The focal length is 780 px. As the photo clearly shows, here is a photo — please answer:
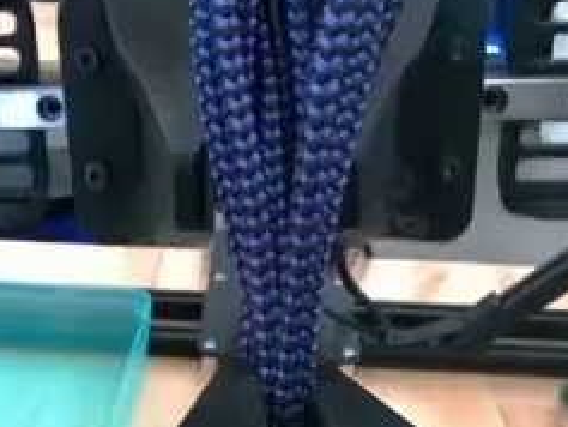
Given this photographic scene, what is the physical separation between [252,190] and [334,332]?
0.527 meters

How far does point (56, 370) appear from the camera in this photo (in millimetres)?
580

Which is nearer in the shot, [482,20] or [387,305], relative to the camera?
[482,20]

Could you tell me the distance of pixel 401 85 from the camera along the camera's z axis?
0.543ft

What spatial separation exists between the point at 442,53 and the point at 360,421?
9.9 cm

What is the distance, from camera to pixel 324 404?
0.091 meters

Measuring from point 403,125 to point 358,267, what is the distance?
0.597m

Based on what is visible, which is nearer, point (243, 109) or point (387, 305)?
point (243, 109)

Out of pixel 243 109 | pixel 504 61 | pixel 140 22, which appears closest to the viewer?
pixel 243 109

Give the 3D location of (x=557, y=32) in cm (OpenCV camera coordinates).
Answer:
(6.2, -4.1, 18.7)

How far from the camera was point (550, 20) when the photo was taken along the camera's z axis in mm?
187

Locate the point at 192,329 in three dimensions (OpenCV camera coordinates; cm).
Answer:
(-7.5, 9.4, 62.1)

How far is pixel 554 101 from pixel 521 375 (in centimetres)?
48.3

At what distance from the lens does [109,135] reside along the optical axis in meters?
0.165

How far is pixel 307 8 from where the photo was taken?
0.096m

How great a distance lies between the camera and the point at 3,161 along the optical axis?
19.0 cm

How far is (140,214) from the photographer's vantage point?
0.166 meters

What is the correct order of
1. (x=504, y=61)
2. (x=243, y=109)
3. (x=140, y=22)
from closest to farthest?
(x=243, y=109)
(x=140, y=22)
(x=504, y=61)

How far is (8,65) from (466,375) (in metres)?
0.508

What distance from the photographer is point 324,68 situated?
0.092 metres

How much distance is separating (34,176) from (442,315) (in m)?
0.502

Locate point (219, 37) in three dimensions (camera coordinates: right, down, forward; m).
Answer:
(-0.008, -0.021, 0.094)

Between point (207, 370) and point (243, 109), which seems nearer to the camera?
point (243, 109)
